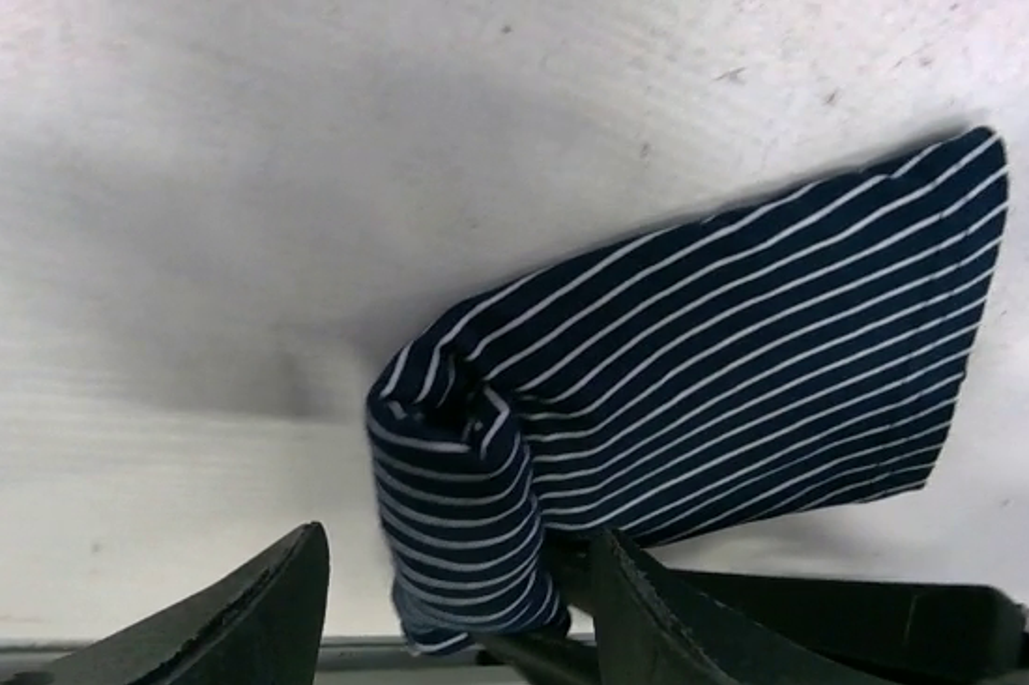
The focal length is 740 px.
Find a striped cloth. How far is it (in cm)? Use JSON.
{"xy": [754, 362], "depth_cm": 18.2}
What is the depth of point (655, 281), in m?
0.161
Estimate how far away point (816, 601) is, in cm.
17.9
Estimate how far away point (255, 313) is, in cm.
14.7
